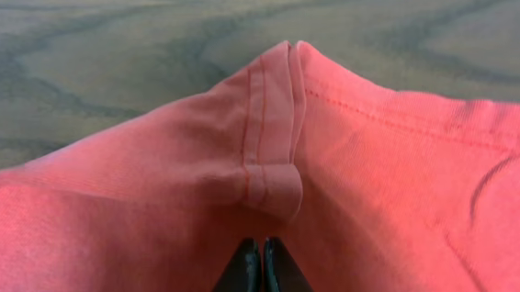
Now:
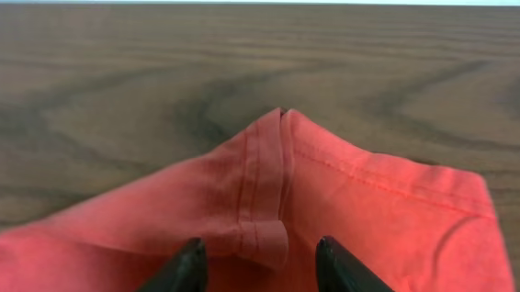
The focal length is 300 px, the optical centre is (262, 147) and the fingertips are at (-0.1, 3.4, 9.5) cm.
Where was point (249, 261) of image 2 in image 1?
[257, 211]
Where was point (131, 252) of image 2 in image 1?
[122, 200]
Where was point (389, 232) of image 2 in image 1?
[417, 176]
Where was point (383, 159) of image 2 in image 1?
[409, 96]
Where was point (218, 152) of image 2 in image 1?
[217, 90]
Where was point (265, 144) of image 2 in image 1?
[272, 80]
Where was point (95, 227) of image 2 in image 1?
[78, 173]
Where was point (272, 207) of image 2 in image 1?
[282, 149]
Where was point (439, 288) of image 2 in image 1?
[478, 237]
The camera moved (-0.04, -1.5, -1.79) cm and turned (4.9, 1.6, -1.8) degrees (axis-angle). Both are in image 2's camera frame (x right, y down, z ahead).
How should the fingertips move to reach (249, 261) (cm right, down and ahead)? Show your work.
In image 1: (257, 211)
Lens distortion: small
With the camera's turn undone = (257, 211) rotated by (-4.9, -1.6, 1.8) degrees = (246, 238)
Disparity in y = 238 - 261 = -23 px
Pixels from centre = 238 - 147 = 91 px
Depth = (focal length × move down - pixels from centre × move ahead) / disparity = (300 × (-1.5) - 91 × (-1.79)) / (-23) = (-450 - (-162.89)) / (-23) = -287.11 / (-23) = 12.5 cm
Right of the camera = (x - centre x) × depth / focal length = (249 - 262) × 12.5 / 300 = -0.5 cm
Down from the camera = (y - centre y) × depth / focal length = (261 - 147) × 12.5 / 300 = 4.8 cm
From the fingertips = (right, down, depth) - fingertips = (-0.5, 4.8, 12.5) - (-0.1, 3.4, 9.5) = (-0.4, 1.4, 3.0) cm
Between the fingers? no
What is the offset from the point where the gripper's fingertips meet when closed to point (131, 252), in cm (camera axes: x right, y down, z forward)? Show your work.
In image 1: (122, 200)
Lens distortion: small
With the camera's turn undone = (122, 200) rotated by (-4.9, -1.6, 1.8) degrees = (107, 223)
Disparity in y = 223 - 252 = -29 px
Pixels from centre = 223 - 147 = 76 px
Depth = (focal length × move down - pixels from centre × move ahead) / disparity = (300 × (-1.5) - 76 × (-1.79)) / (-29) = (-450 - (-136.04)) / (-29) = -313.96 / (-29) = 10.8 cm
Right of the camera = (x - centre x) × depth / focal length = (131 - 262) × 10.8 / 300 = -4.7 cm
Down from the camera = (y - centre y) × depth / focal length = (252 - 147) × 10.8 / 300 = 3.8 cm
From the fingertips = (right, down, depth) - fingertips = (-4.7, 3.8, 10.8) - (-0.1, 3.4, 9.5) = (-4.6, 0.4, 1.3) cm
Between the fingers? maybe
